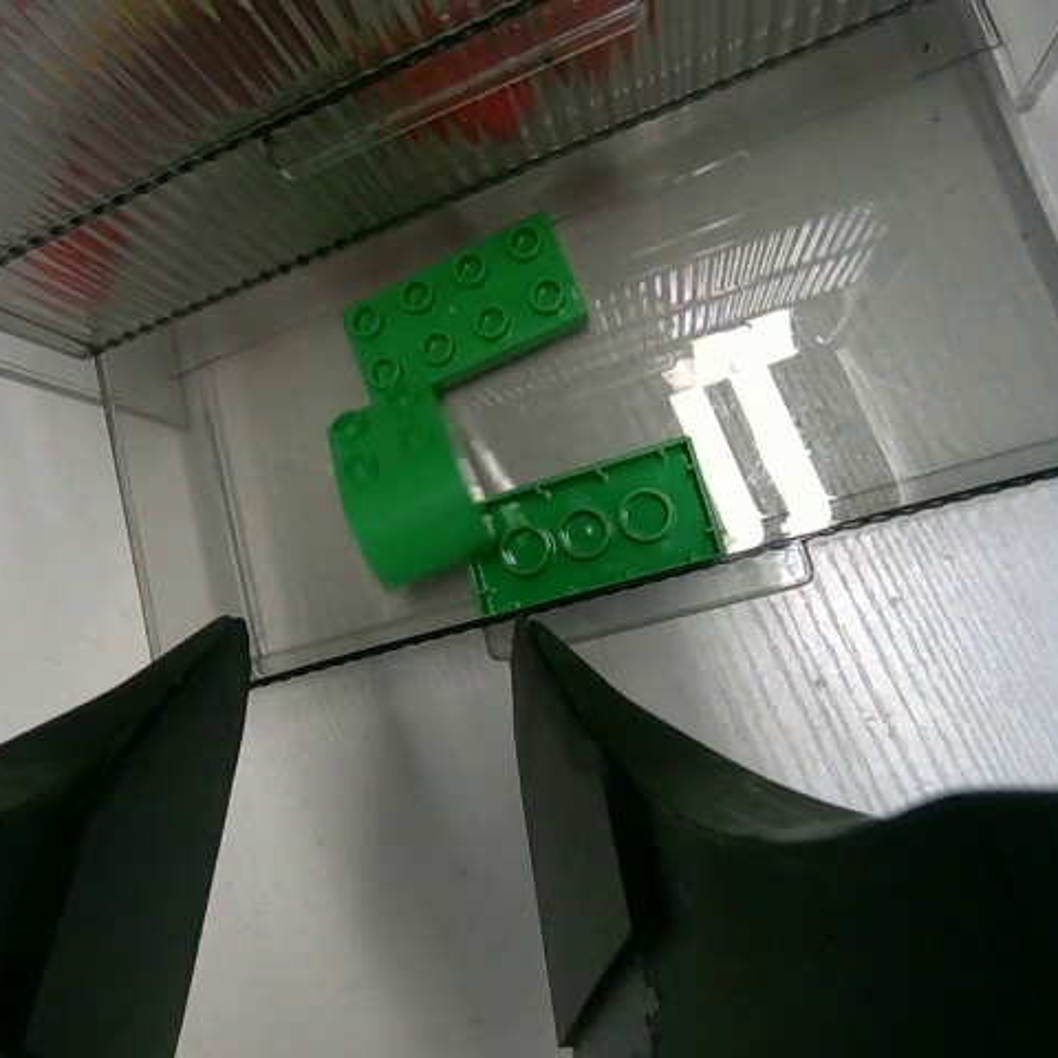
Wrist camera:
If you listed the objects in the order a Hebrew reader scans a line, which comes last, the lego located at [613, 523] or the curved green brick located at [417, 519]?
the curved green brick
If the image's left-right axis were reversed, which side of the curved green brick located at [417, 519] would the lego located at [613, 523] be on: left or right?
left
